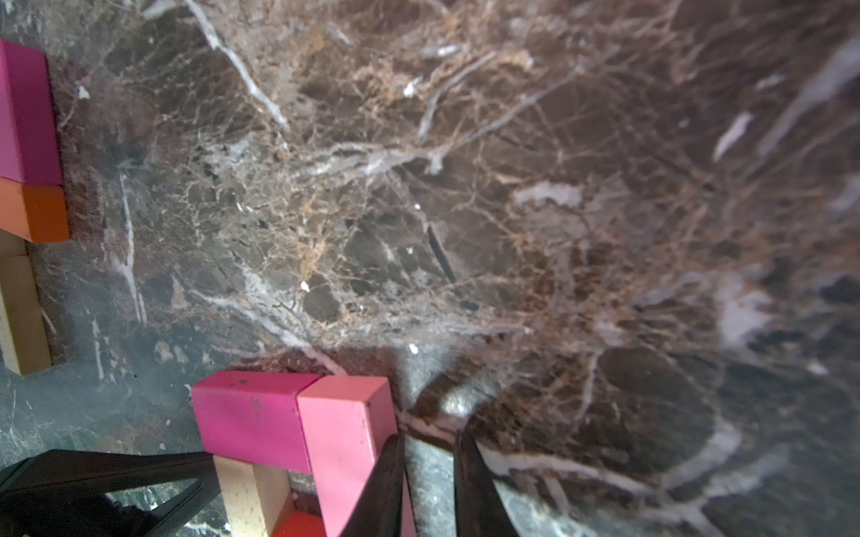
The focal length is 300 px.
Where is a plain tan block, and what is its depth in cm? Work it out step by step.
Pixel: (255, 485)
Edge pixels: (223, 500), (290, 485)
Size in the image = √((290 − 223)² + (500 − 485)²) = 69 px
Real size ≈ 2.8 cm
Distance from the camera = focal length × real size / size in the image = 300 × 2.8 / 69 = 12.2 cm
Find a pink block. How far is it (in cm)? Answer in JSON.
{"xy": [345, 407], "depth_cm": 9.3}
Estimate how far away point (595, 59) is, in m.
0.07
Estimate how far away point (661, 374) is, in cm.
7.2
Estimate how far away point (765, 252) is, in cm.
6.2
